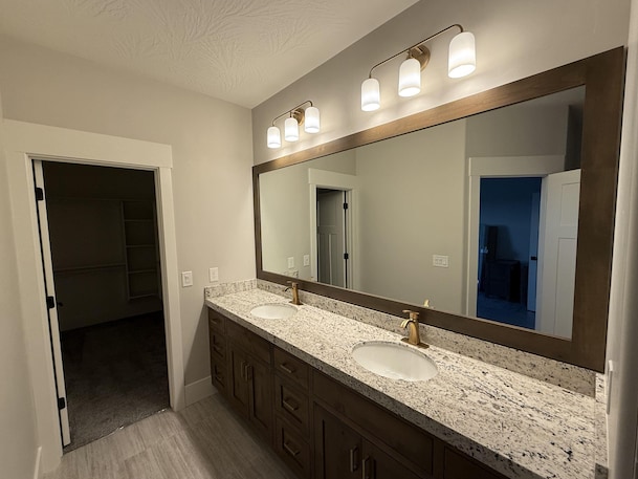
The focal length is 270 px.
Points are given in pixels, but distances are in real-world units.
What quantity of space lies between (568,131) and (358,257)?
120cm

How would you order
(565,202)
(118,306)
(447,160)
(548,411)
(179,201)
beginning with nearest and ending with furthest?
(548,411) → (565,202) → (447,160) → (179,201) → (118,306)

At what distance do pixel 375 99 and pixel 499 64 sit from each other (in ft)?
1.85

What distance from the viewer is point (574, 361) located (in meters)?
1.00

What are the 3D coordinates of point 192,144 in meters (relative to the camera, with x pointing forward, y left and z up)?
(2.25, 1.04, 0.78)

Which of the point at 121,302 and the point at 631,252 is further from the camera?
the point at 121,302

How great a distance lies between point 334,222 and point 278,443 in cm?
147

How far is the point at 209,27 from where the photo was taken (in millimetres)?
1522

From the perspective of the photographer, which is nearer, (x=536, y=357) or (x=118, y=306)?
(x=536, y=357)

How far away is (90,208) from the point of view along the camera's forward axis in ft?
13.2

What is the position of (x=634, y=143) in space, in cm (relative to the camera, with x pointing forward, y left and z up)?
(44, -51, 15)

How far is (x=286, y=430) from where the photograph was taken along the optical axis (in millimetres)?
1558

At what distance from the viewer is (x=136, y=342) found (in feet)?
11.4

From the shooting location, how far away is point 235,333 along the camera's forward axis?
78.4 inches

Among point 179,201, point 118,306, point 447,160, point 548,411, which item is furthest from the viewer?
point 118,306

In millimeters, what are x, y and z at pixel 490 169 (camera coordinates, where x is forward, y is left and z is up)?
(1293, -809, 329)

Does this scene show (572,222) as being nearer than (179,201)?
Yes

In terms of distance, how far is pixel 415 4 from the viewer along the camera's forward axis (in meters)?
1.39

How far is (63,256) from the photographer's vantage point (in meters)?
3.82

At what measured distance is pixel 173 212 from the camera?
2.15 metres

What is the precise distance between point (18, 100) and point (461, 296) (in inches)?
106

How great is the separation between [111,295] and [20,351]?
326 cm

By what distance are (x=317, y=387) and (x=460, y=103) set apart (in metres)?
1.50
